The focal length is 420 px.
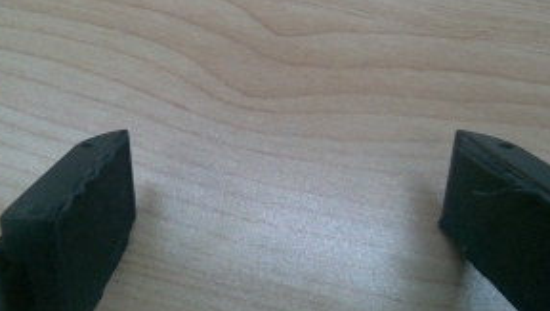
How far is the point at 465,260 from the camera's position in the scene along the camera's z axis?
0.337 ft

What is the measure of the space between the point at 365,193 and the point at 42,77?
3.90 inches

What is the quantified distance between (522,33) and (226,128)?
0.326 ft

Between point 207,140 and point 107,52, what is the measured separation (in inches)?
1.75

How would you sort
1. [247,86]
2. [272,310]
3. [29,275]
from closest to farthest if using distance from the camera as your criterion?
1. [29,275]
2. [272,310]
3. [247,86]

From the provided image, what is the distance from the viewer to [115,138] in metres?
0.083

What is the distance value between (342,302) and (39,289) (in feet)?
0.208

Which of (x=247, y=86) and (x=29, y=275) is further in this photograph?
(x=247, y=86)

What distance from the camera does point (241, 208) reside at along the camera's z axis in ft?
0.346

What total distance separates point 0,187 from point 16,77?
0.117 feet

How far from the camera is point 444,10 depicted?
5.39 inches

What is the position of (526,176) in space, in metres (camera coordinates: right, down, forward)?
(0.042, 0.003, 0.071)

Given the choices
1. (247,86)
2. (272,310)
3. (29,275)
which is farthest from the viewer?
(247,86)

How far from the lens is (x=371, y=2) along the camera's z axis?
137mm

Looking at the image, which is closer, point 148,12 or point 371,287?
point 371,287

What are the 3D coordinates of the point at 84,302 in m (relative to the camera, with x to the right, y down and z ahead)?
(-0.031, 0.024, 0.068)

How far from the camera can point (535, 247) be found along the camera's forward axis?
68 millimetres

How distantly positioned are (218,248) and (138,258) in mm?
19

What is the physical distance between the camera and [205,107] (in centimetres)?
11.8

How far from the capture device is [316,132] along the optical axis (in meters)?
0.116

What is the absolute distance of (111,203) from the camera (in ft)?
0.254

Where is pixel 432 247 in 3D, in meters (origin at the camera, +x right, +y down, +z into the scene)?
(0.038, 0.022, 0.103)

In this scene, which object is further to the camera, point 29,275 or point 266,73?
point 266,73
